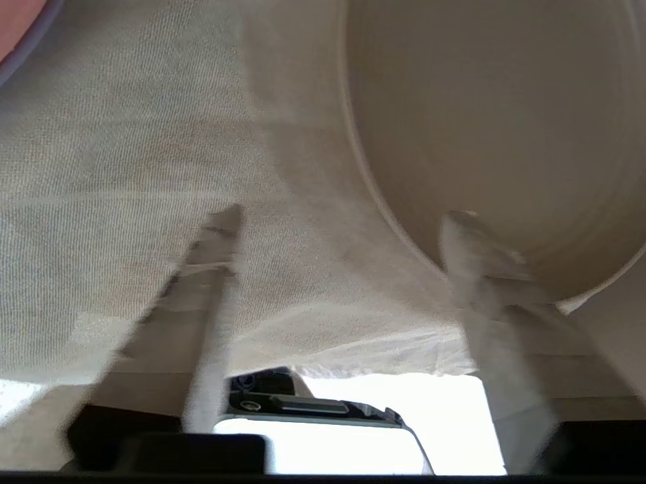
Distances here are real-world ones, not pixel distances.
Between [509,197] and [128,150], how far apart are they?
0.169 meters

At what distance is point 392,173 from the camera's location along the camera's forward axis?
7.00 inches

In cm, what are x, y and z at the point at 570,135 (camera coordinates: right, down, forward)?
(12.6, -5.4, 22.6)

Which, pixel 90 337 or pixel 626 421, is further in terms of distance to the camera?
pixel 90 337

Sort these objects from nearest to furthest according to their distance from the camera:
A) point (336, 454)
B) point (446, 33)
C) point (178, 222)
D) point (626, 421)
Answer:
point (626, 421) < point (178, 222) < point (446, 33) < point (336, 454)

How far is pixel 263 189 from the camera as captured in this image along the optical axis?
0.515 feet

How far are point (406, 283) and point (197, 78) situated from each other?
4.48 inches

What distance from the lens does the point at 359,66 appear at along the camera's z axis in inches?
6.59

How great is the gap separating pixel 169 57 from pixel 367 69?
2.94 inches

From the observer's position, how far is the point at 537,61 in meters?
0.215

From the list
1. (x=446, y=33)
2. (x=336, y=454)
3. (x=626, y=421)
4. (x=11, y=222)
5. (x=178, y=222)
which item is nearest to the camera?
(x=626, y=421)

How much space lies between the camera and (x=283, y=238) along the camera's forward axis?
0.540ft

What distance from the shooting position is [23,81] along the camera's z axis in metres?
0.121

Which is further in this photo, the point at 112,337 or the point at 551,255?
the point at 551,255

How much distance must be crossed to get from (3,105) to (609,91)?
26.8 centimetres

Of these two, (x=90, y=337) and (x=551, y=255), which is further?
(x=551, y=255)

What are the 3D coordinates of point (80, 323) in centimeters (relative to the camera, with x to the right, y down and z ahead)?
(-8.5, 2.9, 14.9)

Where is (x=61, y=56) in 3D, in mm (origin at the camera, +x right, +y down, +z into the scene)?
(-76, -54, 125)

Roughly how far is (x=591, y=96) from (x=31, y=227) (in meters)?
0.258

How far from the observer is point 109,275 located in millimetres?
146

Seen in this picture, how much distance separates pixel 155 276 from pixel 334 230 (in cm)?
6.8

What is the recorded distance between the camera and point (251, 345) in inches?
7.43

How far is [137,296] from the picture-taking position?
155 mm
